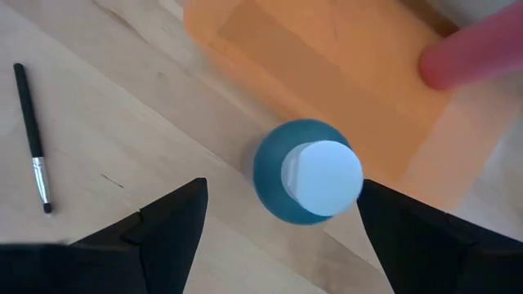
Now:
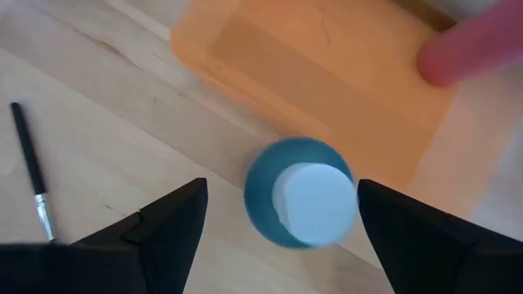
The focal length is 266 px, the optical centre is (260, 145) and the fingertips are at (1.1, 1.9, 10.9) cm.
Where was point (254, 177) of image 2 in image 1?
[260, 157]
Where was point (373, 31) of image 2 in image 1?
[380, 30]
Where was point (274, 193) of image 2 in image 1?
[282, 171]
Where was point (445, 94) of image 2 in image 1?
[442, 97]
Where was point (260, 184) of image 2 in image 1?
[266, 164]
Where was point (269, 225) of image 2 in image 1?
[276, 201]
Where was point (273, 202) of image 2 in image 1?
[282, 179]
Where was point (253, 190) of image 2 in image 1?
[259, 169]
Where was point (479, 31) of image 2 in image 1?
[480, 38]
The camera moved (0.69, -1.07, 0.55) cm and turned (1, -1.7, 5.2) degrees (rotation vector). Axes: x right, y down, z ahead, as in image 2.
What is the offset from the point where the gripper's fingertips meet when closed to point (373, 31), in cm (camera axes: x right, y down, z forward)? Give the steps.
Same point in image 1: (380, 30)
Lens distortion: small
With the camera's turn undone = (380, 30) rotated by (-1, 1.7, -5.2) degrees = (378, 23)
Shift in y = 23 - 31 = -8 px, too small to triangulate
Depth ≈ 26.4 cm
Right of the camera ≈ 11.4 cm
Down from the camera ≈ -11.4 cm
Offset = (right, down, depth) - fingertips = (11.4, -11.4, 26.4) - (1.1, 1.9, 10.9) = (10.3, -13.3, 15.5) cm
Between the fingers? no
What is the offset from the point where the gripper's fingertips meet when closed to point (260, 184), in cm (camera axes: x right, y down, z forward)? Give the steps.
Same point in image 1: (266, 164)
Lens distortion: small
With the camera's turn undone = (266, 164) rotated by (-1, 1.7, -5.2) degrees = (276, 168)
Shift in x = 276 - 260 = 16 px
Pixels from centre = 276 - 260 = 16 px
Depth = (focal length * move right - pixels from centre * move ahead) / shift = (266 * 0.69 - 16 * 0.55) / 16 = (183.54 - 8.8) / 16 = 174.74 / 16 = 10.9 cm
Right of the camera = (x - centre x) * depth / focal length = (260 - 260) * 10.9 / 266 = 0.0 cm
Down from the camera = (y - centre y) * depth / focal length = (184 - 145) * 10.9 / 266 = 1.6 cm
Offset = (right, down, depth) - fingertips = (0.0, 1.6, 10.9) - (1.1, 1.9, 10.9) = (-1.1, -0.3, 0.0) cm
Between the fingers? yes
